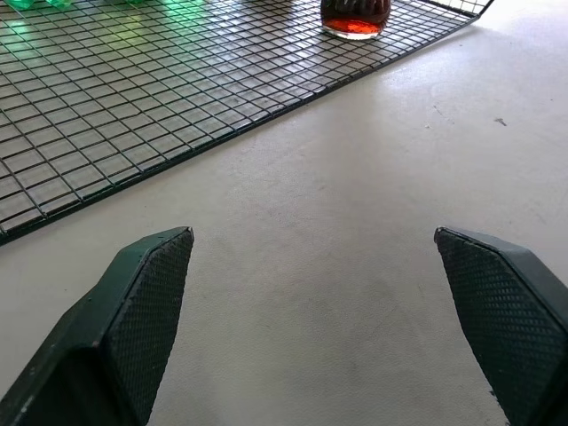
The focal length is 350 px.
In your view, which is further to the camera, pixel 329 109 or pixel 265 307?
pixel 329 109

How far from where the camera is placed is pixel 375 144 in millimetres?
185

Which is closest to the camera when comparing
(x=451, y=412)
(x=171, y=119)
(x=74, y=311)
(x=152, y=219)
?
(x=74, y=311)

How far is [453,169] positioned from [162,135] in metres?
0.143

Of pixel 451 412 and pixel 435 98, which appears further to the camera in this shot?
pixel 435 98

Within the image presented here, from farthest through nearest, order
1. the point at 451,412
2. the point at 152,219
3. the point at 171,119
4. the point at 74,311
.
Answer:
the point at 171,119 > the point at 152,219 > the point at 451,412 > the point at 74,311

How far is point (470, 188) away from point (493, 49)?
0.713 feet

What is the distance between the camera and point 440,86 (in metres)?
0.243

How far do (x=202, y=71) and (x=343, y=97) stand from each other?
87 millimetres

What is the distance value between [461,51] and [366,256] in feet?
0.840

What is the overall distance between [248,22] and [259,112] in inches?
5.50

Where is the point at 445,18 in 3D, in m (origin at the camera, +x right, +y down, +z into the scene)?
(0.164, -0.199, 0.355)

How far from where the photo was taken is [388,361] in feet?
0.343

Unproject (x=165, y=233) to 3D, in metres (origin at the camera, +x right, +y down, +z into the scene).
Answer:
(-0.032, 0.005, 0.096)

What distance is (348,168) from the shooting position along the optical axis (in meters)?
0.168

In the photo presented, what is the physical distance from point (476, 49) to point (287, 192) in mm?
263

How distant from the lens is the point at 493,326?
7.4 cm

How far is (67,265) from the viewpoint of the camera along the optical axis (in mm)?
113

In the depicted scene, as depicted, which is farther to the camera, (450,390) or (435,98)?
(435,98)

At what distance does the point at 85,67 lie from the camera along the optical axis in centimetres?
20.0

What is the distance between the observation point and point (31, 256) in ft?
0.373

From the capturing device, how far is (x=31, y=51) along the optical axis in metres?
0.206

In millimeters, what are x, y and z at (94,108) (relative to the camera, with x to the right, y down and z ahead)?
(-93, -52, 173)
